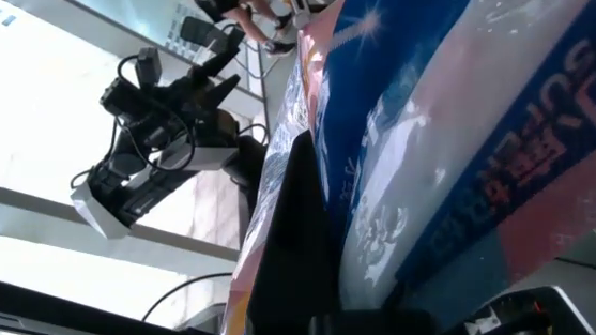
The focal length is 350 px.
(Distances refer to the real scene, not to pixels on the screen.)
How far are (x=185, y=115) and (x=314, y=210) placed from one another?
20.96 inches

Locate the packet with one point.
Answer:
[467, 133]

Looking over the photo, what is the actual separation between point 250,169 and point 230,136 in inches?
2.81

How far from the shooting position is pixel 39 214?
5.019 ft

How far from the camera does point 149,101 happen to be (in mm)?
547

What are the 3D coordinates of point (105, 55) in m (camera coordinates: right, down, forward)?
(-1.502, -0.878, 2.681)

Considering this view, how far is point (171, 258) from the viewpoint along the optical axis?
1.79 m

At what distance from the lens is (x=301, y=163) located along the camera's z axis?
0.09 meters

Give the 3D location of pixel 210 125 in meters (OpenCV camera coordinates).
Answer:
(-0.149, -0.071, 0.590)

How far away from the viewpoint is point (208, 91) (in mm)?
594

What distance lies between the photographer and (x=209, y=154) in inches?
23.81

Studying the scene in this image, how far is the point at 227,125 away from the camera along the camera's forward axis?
0.62 meters

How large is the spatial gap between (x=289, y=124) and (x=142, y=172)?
58.0 centimetres

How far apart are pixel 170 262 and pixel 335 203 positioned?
1.90m

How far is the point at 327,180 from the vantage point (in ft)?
0.26
